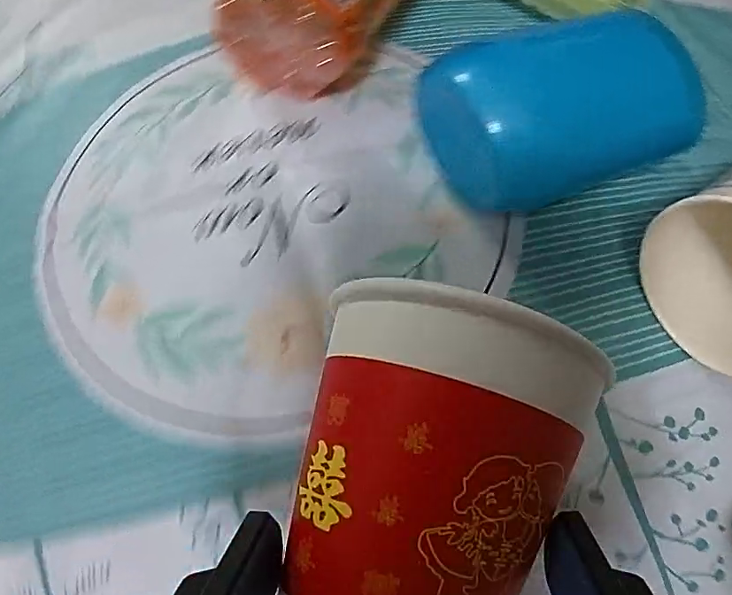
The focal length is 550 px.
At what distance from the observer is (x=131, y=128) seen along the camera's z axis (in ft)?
0.75

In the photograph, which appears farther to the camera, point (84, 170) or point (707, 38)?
point (707, 38)

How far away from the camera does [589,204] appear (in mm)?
210

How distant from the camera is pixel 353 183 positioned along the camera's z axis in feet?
0.69

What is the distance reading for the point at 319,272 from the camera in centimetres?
19.5

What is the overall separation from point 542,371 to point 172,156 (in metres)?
0.19

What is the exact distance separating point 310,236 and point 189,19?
0.549 ft

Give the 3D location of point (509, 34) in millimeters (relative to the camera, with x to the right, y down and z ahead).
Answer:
(49, -97, 177)

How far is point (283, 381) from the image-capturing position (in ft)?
0.59

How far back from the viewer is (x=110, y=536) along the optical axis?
0.16 metres

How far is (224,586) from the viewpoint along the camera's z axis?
0.277 feet

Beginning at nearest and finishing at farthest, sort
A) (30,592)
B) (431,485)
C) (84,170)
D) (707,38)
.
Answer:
(431,485), (30,592), (84,170), (707,38)

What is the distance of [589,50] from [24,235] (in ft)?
0.78

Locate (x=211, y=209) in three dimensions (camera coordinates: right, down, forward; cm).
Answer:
(-6.0, -3.6, 20.8)

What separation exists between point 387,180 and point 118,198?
11.2cm

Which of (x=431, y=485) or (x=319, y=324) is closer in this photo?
(x=431, y=485)

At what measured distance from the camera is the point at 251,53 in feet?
0.70

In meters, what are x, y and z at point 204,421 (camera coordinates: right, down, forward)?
(-0.054, 0.040, 0.173)

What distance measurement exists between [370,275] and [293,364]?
0.04 m

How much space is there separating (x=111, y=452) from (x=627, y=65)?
22.7 cm

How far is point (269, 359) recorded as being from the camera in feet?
0.60

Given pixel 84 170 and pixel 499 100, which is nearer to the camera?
pixel 499 100

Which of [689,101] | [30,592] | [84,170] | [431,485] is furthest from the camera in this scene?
[84,170]
